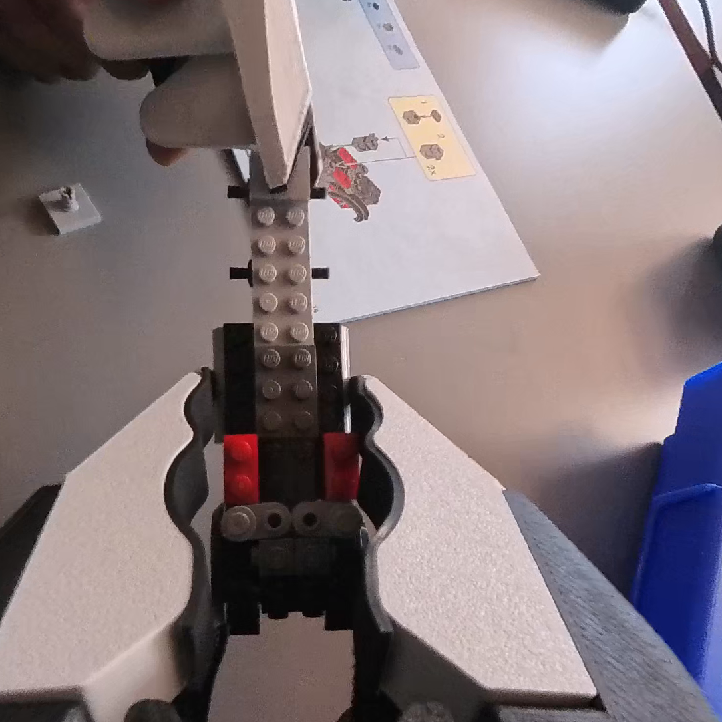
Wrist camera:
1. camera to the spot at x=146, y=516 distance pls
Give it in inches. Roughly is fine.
Approximately 3 inches.
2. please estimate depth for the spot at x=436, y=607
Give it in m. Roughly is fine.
Looks like 0.07 meters.
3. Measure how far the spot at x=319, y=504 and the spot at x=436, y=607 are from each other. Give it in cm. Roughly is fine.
I get 5 centimeters.
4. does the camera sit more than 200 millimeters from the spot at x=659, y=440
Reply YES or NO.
YES.
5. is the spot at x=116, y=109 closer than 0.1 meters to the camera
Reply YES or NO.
NO.
